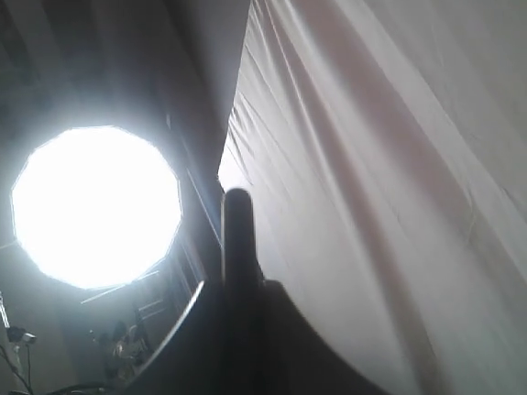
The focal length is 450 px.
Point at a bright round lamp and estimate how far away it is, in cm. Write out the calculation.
Pixel: (96, 206)
Opposite edges: (12, 217), (179, 198)
Span in the image = sqrt((179 - 12)^2 + (217 - 198)^2) = 168 px
True span ≈ 86.6 cm
Distance from the camera = focal length * true span / span in the image = 450 * 86.6 / 168 = 232.0 cm
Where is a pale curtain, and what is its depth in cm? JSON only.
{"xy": [380, 178], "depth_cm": 83.3}
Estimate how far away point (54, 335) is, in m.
3.27
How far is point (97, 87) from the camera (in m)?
3.51
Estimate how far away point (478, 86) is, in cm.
54.2
